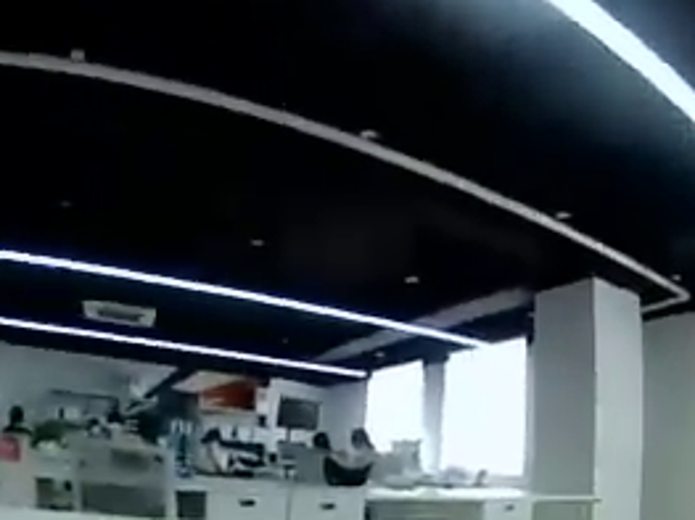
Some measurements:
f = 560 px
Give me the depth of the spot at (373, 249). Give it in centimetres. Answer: 471.0
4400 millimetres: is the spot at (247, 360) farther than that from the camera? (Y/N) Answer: Y
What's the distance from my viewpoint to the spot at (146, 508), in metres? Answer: 1.924
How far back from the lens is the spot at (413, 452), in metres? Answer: 5.767
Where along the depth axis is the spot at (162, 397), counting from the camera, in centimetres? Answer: 586.6
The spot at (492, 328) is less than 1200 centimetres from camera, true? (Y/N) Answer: Y
